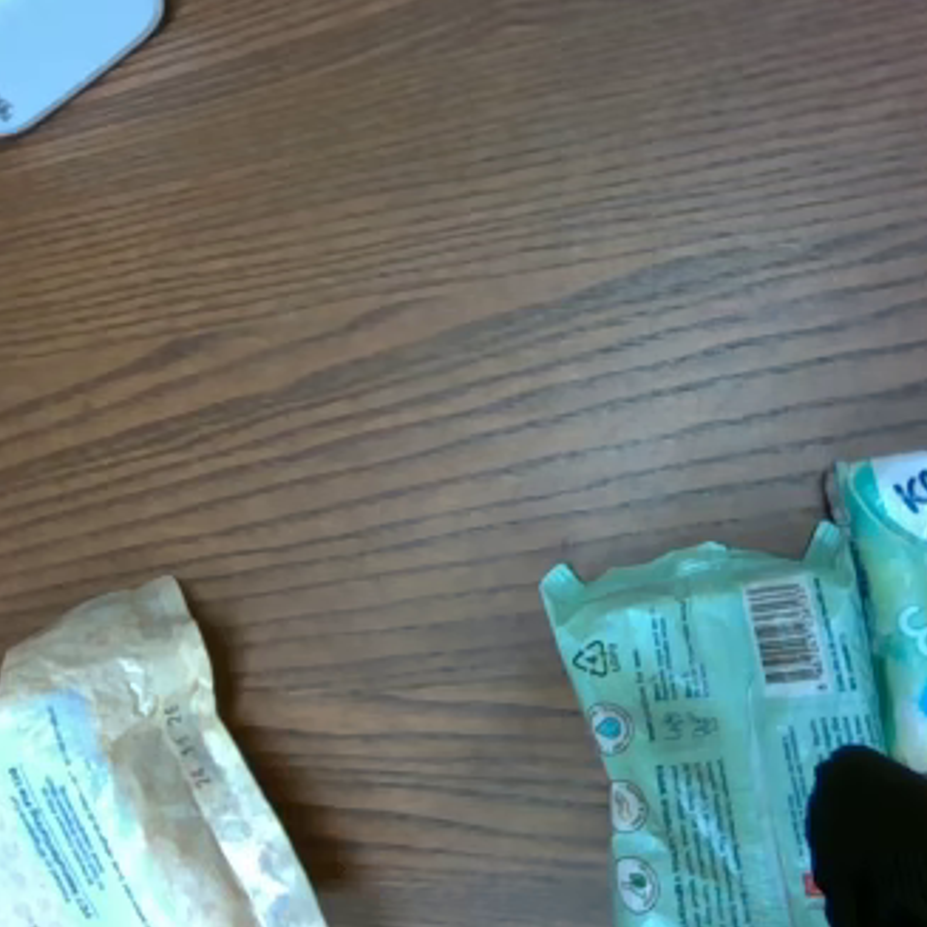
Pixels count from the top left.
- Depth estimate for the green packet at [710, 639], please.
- ~23.2 centimetres
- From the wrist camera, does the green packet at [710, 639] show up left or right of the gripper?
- right
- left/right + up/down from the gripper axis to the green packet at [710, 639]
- right: 8.5 centimetres, down: 6.8 centimetres
